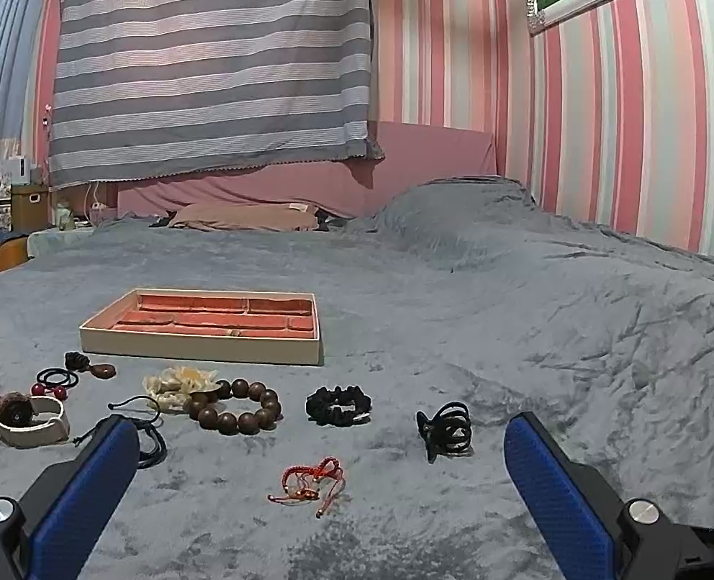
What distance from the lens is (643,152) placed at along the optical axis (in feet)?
3.949

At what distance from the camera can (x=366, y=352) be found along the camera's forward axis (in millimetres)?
628

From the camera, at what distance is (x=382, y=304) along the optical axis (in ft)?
2.858

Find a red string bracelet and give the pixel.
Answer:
(311, 478)

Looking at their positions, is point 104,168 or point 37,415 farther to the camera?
point 104,168

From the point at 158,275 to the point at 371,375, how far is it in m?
0.671

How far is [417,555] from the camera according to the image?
262 mm

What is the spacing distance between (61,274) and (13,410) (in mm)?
751

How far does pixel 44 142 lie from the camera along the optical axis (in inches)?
79.82

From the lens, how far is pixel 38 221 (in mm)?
2034

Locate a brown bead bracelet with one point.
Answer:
(237, 408)

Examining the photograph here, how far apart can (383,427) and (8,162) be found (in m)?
2.601

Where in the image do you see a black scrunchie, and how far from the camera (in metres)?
(337,406), 0.456 metres

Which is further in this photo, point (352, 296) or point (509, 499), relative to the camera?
point (352, 296)

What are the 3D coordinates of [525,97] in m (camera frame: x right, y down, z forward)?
(0.859, -0.957, 1.977)

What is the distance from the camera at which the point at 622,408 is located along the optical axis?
1.377ft

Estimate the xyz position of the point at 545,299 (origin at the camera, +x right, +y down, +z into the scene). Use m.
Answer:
(0.327, 0.016, 0.721)

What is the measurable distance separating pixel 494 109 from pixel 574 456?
7.724 ft

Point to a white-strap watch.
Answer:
(32, 422)

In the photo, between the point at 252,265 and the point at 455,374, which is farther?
the point at 252,265

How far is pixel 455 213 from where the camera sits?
1664 millimetres
